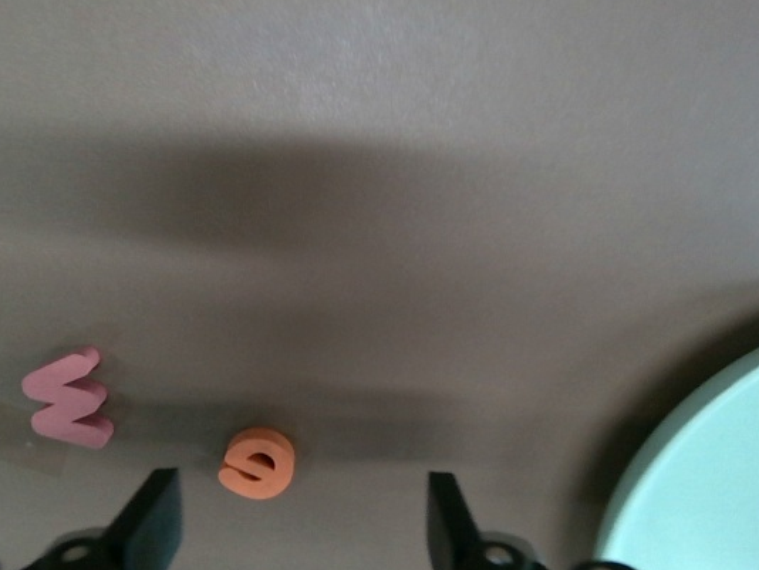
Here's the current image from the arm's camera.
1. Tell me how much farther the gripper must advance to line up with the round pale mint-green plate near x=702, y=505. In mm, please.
41 mm
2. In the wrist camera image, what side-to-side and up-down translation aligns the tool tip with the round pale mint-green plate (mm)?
right 149 mm and down 27 mm
